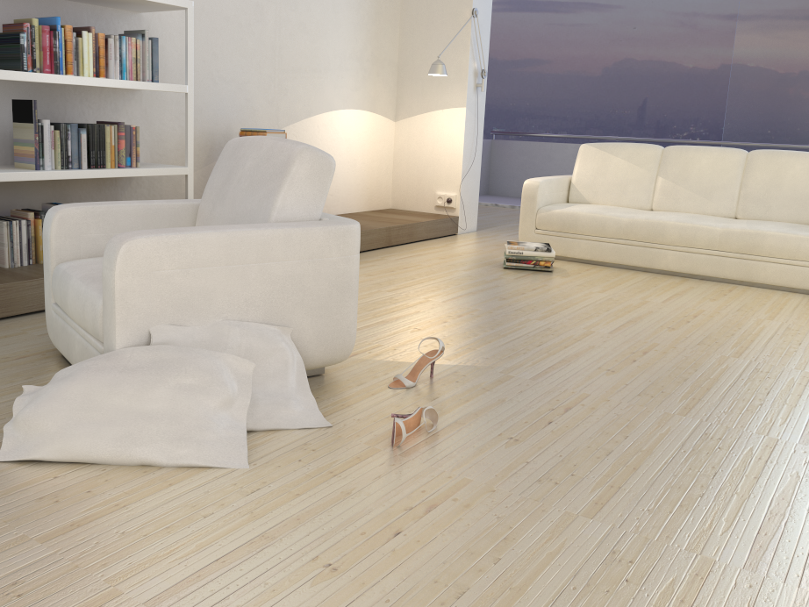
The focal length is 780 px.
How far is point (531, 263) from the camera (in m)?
5.30
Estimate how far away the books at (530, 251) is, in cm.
528.8
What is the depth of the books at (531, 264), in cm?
530.7
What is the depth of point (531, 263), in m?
5.28
